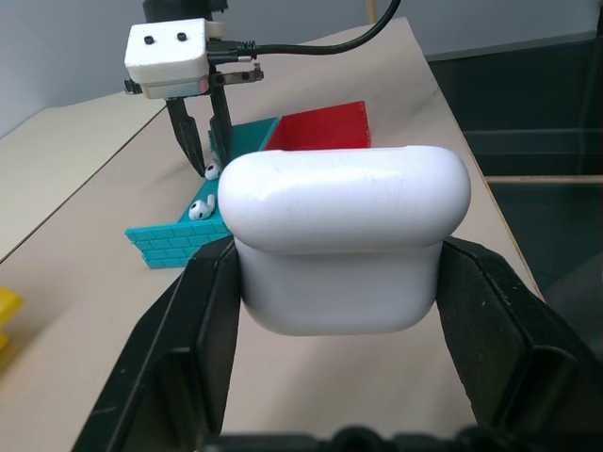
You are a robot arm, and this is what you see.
1. I'd like to know which is nearer the camera: pixel (195, 390) or pixel (90, 209).
(A) pixel (195, 390)
(B) pixel (90, 209)
(A) pixel (195, 390)
2. From the camera, how far is pixel (332, 237)?
(A) 15.2 centimetres
(B) 7.3 centimetres
(B) 7.3 centimetres
3. camera to pixel (365, 298) longer than camera to pixel (170, 170)?
(A) No
(B) Yes
(A) No
4. What's the range from the camera to pixel (419, 201)?
(A) 10.4 centimetres
(B) 6.9 centimetres
(B) 6.9 centimetres
5. Tell me the distance between pixel (332, 237) and pixel (365, 298).
2.3 centimetres.
6. What distance separates pixel (243, 264) from the camera?
(A) 32.5 centimetres
(B) 16.8 centimetres
(C) 8.7 centimetres
(D) 62.8 centimetres
(C) 8.7 centimetres
